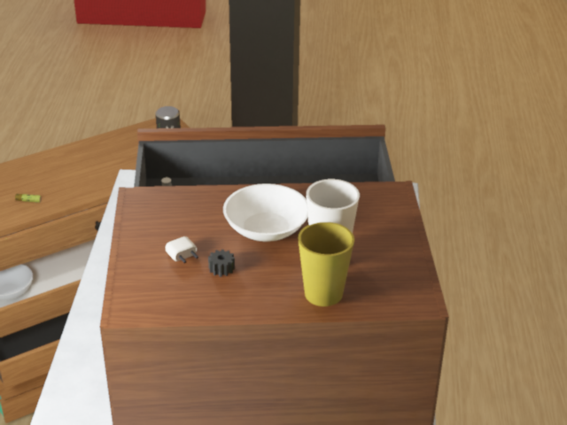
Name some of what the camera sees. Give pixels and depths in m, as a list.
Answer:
- gear [221, 262]: 1.383 m
- cup [325, 267]: 1.293 m

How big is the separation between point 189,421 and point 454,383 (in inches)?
62.38

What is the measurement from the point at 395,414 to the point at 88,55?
3317 mm

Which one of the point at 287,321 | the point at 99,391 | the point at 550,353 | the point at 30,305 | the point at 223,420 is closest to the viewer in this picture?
the point at 287,321

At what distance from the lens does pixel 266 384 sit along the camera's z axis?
4.525 ft

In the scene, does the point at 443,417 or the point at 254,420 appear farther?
the point at 443,417

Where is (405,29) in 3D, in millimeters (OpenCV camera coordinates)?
(561, -843, 4670)

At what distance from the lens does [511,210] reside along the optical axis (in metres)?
3.537

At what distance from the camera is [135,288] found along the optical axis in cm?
136.8

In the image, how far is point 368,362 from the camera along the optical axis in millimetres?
1364

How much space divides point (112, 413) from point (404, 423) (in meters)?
0.410

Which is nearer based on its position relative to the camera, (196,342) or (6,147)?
(196,342)

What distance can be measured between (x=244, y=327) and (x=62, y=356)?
1.737ft

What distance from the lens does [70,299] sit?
257.5 centimetres

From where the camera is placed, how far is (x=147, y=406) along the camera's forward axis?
4.569ft

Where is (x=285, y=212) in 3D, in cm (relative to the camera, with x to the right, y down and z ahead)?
(0.3, -0.1, 149.7)

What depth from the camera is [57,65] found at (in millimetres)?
4352

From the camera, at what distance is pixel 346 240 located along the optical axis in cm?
132.7
